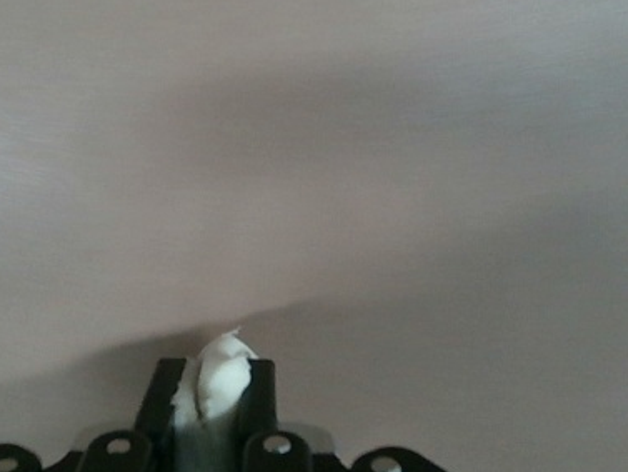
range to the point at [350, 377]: 192 millimetres
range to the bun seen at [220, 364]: 151 millimetres
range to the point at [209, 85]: 173 millimetres
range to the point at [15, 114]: 164 millimetres
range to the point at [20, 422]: 177 millimetres
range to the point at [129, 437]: 121 millimetres
